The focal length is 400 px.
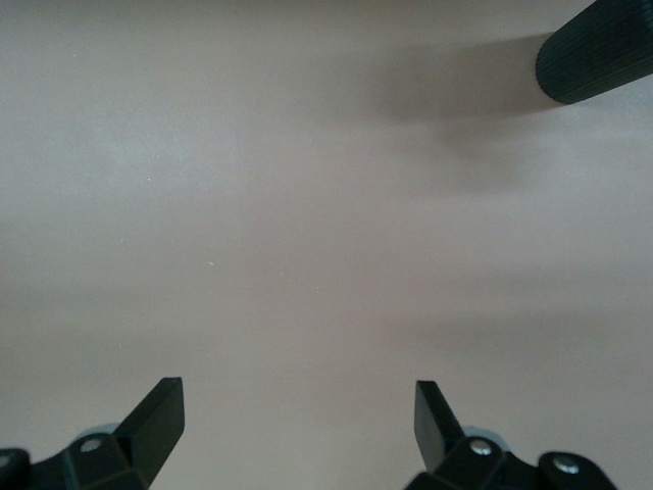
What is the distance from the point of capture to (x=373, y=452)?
1.950 feet

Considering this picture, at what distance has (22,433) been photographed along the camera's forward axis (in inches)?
23.78

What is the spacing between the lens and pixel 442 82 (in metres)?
0.52

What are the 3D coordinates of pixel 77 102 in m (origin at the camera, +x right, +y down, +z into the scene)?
(-0.345, -0.197, 0.535)

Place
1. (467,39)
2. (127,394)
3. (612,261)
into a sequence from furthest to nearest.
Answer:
(127,394) > (612,261) > (467,39)

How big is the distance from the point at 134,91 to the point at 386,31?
0.35 metres

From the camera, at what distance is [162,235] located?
557 millimetres

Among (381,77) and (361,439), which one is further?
(361,439)

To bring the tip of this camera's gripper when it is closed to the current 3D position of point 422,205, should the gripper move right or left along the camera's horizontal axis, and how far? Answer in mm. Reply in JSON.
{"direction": "right", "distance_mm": 140}

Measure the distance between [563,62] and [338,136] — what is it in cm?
27.7

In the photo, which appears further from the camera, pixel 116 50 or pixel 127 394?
pixel 127 394

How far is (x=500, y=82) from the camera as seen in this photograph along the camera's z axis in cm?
51.8

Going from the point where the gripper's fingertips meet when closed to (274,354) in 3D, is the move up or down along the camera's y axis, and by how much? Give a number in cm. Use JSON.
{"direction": "down", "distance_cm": 9.8}

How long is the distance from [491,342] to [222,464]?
1.462 ft

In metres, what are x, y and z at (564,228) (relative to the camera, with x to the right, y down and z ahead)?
(0.326, -0.026, 0.542)

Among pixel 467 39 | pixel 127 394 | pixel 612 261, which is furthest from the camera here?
pixel 127 394

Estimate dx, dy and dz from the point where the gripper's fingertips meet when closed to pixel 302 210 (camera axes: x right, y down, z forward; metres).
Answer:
(-0.026, -0.109, 0.384)

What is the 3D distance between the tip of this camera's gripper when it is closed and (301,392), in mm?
450

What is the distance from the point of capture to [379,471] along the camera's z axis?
0.60m

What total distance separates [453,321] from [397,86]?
334mm

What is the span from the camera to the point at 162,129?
0.54m

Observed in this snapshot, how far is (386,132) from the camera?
0.53 meters

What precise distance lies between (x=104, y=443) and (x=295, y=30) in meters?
0.53

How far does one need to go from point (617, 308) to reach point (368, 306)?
35.4cm

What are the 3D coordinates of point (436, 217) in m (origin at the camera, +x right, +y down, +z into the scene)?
(0.148, -0.040, 0.545)

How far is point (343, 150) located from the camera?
53.6 centimetres

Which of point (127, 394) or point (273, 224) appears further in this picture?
point (127, 394)
